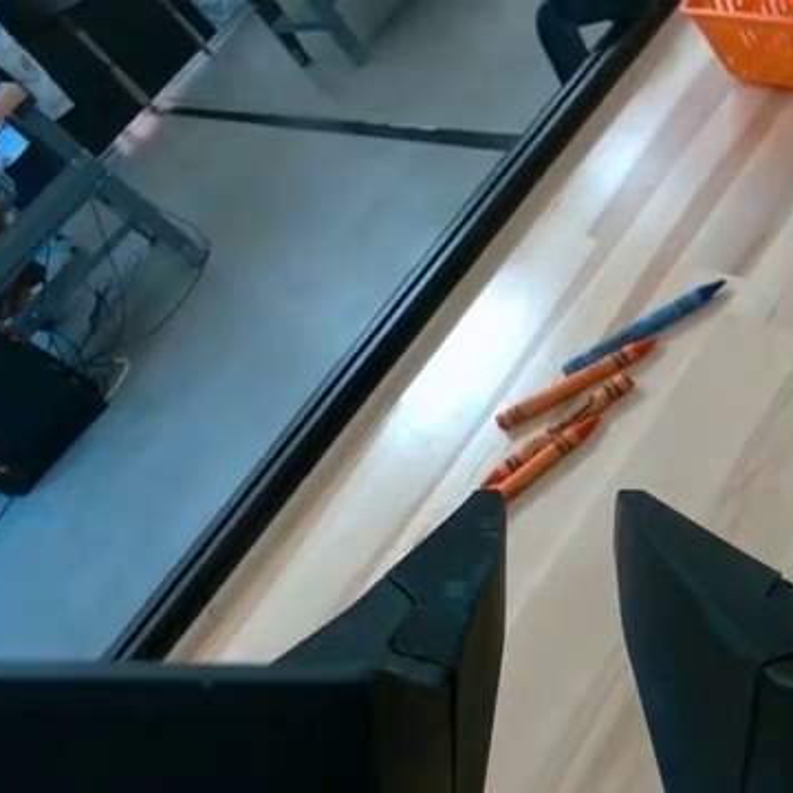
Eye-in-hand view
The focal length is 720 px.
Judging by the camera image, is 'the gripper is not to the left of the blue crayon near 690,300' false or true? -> false
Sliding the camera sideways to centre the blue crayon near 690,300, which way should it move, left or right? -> right
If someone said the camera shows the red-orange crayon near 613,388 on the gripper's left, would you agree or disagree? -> disagree
